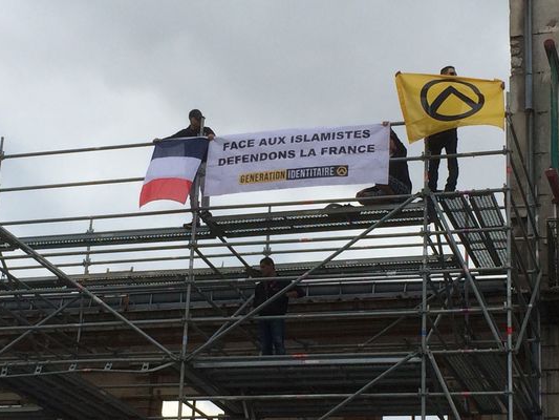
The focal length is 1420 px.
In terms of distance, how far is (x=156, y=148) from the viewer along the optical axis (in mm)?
20839

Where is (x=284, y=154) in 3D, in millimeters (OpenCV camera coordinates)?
(73, -771, 19891)

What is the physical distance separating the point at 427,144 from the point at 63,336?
23.4 ft

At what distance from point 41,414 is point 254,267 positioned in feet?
14.1

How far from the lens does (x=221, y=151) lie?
20.4m

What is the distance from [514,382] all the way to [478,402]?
2.65 ft

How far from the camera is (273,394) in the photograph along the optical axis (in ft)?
68.3

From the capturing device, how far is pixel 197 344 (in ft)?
76.7

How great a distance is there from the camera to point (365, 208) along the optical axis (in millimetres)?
19800

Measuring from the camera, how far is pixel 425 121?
19443 millimetres

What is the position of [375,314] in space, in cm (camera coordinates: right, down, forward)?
(127, 137, 1871)

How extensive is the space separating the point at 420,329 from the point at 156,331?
4.59m

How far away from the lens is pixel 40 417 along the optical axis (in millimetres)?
23443

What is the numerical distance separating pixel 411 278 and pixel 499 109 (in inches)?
125

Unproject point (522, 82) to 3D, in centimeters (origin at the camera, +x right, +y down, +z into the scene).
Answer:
(398, -209, 2326)

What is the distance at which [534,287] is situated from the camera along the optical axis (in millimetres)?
20791

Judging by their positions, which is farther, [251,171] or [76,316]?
[76,316]

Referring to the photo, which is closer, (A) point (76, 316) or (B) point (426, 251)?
(B) point (426, 251)

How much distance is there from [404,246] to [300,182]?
9.11 ft

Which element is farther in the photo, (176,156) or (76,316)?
(76,316)

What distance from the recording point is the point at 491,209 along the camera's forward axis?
19773 mm
